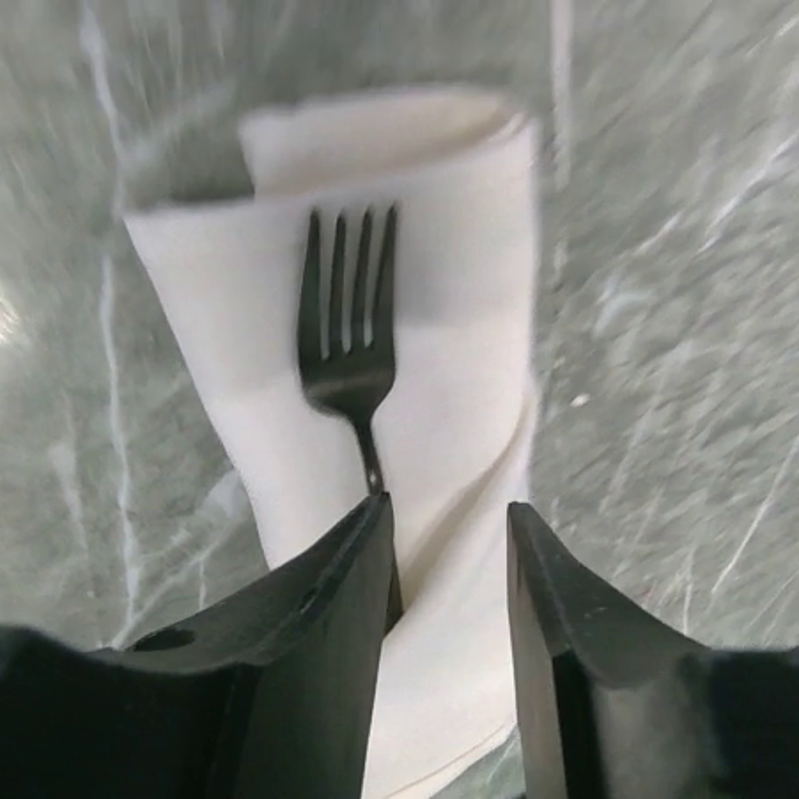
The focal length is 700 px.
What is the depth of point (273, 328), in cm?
16.7
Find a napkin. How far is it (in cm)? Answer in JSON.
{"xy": [445, 151], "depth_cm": 16.1}
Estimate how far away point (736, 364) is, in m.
0.276
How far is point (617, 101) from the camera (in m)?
0.194
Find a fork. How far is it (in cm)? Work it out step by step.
Position in the image: (346, 344)
Edges: (298, 348), (393, 350)
Size in the image = sqrt((393 - 298)**2 + (350 - 348)**2) = 95 px
Actual size ~ 2.5 cm
Distance from the camera = focal length * actual size / size in the image = 700 * 2.5 / 95 = 18.4 cm
